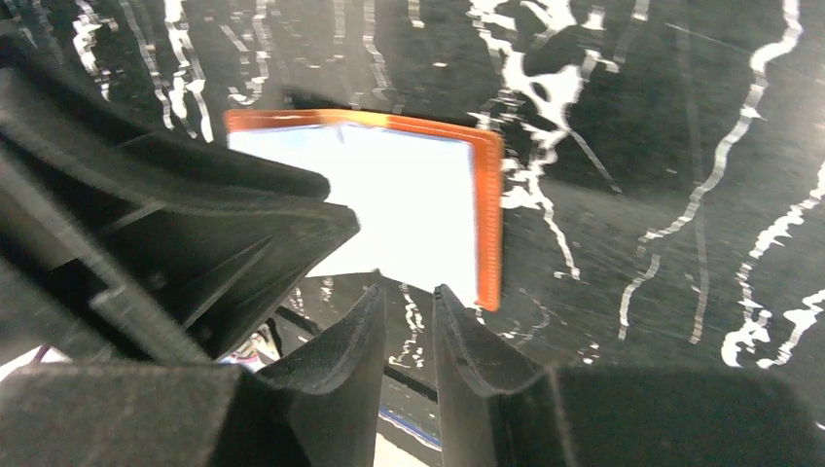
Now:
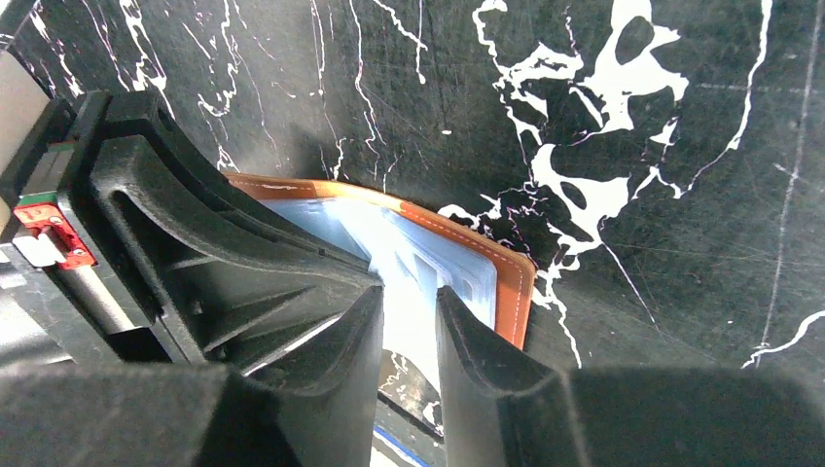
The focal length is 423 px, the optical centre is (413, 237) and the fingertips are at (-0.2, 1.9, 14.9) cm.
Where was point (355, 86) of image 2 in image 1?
[368, 43]
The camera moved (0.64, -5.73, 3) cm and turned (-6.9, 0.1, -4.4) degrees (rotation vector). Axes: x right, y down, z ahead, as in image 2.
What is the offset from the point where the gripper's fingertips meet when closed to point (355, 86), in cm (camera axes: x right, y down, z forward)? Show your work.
Same point in image 1: (368, 43)
Lens distortion: small
Without the rotation = (368, 43) rotated by (6.9, -0.1, 4.4) degrees = (382, -26)
Shift in y = -26 − 86 = -112 px
Pixels from centre = -26 − 237 = -263 px
Depth = (focal length × move down − pixels from centre × move ahead) ÷ shift = (423 × (-5.73) − (-263) × 3) ÷ (-112) = (-2423.79 − (-789)) ÷ (-112) = -1634.79 ÷ (-112) = 14.6 cm
Right of the camera = (x − centre x) × depth ÷ focal length = (355 − 413) × 14.6 ÷ 423 = -2.0 cm
Down from the camera = (y − centre y) × depth ÷ focal length = (86 − 237) × 14.6 ÷ 423 = -5.2 cm
Offset = (right, down, depth) − fingertips = (-2.0, -5.2, 14.6) − (-0.2, 1.9, 14.9) = (-1.8, -7.1, -0.3) cm
Between the fingers? no
